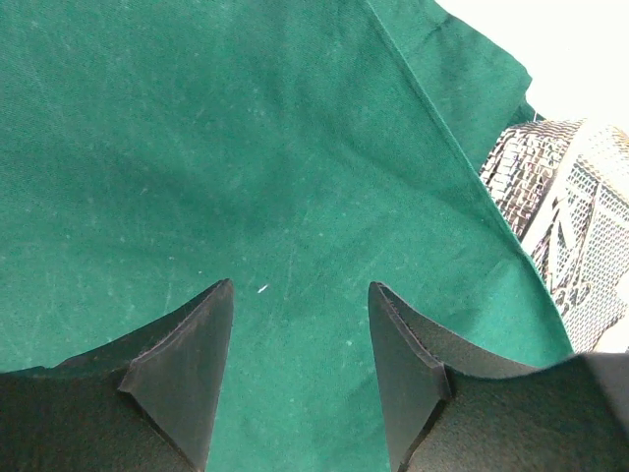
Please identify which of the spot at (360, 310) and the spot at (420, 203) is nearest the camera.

spot at (420, 203)

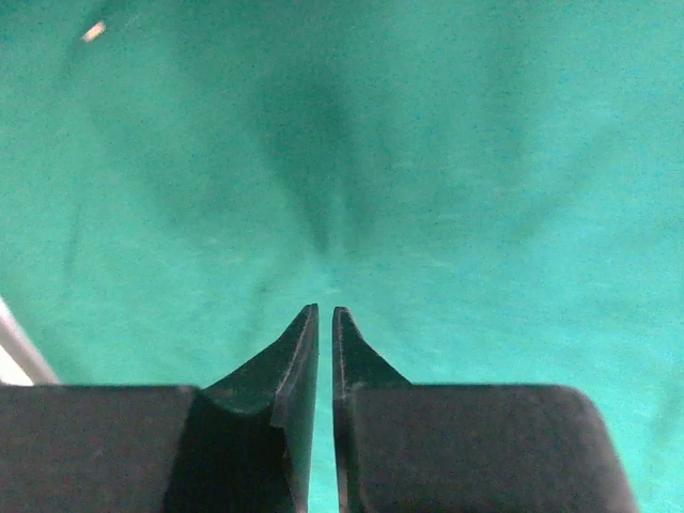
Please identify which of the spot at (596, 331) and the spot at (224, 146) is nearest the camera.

spot at (224, 146)

